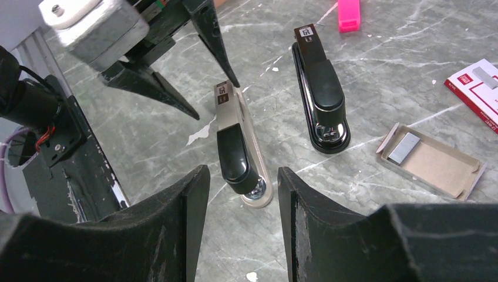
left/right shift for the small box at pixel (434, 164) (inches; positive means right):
+6.9
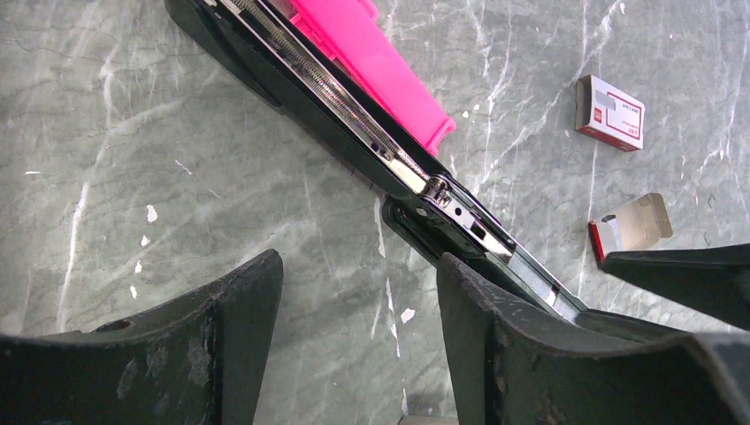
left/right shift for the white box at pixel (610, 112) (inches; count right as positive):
+7.0
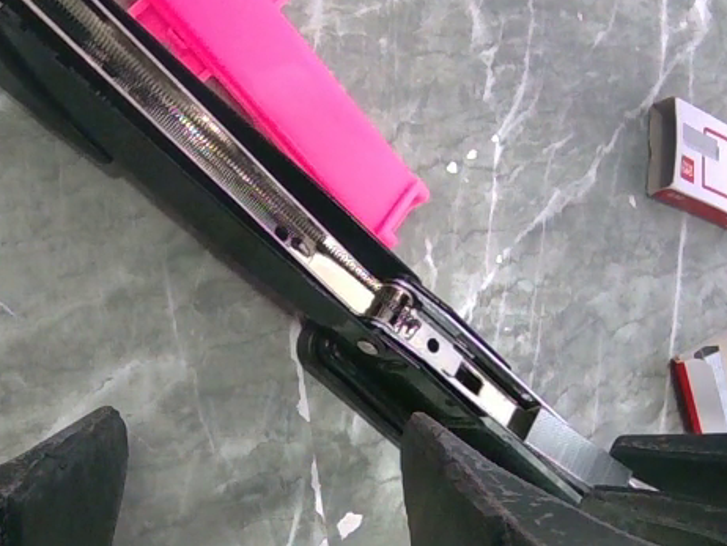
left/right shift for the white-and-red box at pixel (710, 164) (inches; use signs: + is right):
+7.0
